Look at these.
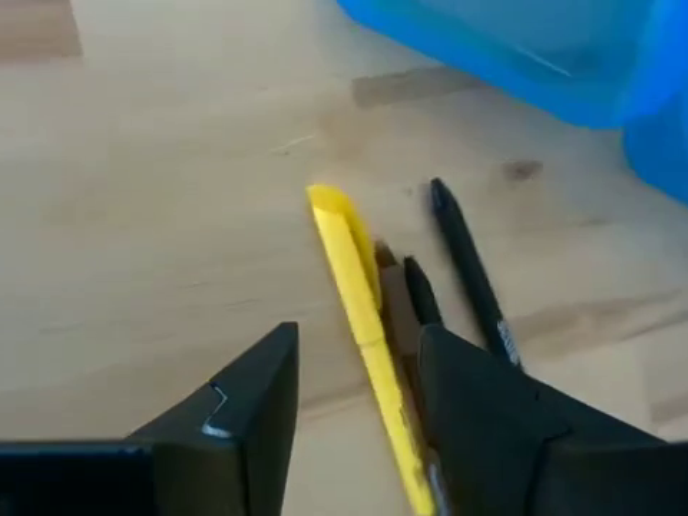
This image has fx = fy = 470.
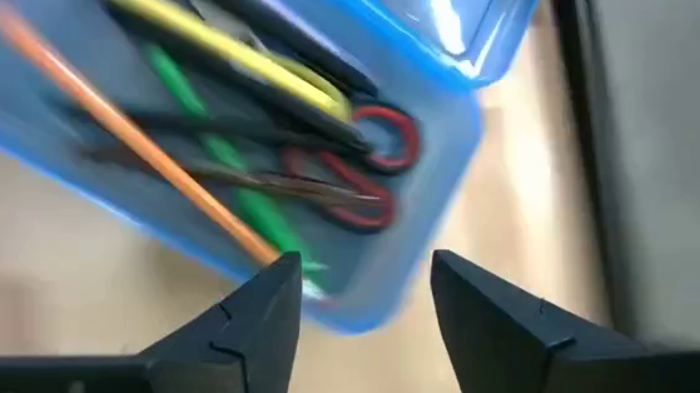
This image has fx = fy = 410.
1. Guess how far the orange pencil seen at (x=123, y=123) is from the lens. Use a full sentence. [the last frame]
The distance from the camera to the orange pencil seen at (x=123, y=123) is 164 millimetres.
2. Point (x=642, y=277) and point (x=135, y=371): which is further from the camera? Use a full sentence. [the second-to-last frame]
From the camera's viewpoint, the farther of point (x=642, y=277) and point (x=135, y=371) is point (x=642, y=277).
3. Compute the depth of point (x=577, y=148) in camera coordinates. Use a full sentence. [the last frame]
Relative to the camera, point (x=577, y=148) sits at a depth of 284 millimetres.
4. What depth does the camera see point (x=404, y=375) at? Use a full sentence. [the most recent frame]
The distance from the camera to point (x=404, y=375) is 226 millimetres.
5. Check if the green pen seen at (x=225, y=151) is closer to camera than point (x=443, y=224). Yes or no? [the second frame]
yes
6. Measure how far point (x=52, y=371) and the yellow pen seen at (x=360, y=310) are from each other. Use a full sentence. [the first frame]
In the real scene, point (x=52, y=371) and the yellow pen seen at (x=360, y=310) are separated by 115 millimetres, point to point.
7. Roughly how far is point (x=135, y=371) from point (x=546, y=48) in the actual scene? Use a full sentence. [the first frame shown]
The estimated distance from point (x=546, y=48) to point (x=135, y=371) is 216 millimetres.
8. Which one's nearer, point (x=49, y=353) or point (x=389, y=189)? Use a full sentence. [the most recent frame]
Of point (x=49, y=353) and point (x=389, y=189), the camera is closer to point (x=49, y=353).
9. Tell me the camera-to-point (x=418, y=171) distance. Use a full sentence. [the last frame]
Point (x=418, y=171) has a depth from the camera of 229 millimetres.
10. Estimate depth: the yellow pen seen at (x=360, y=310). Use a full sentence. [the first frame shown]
The yellow pen seen at (x=360, y=310) lies at roughly 181 millimetres from the camera.
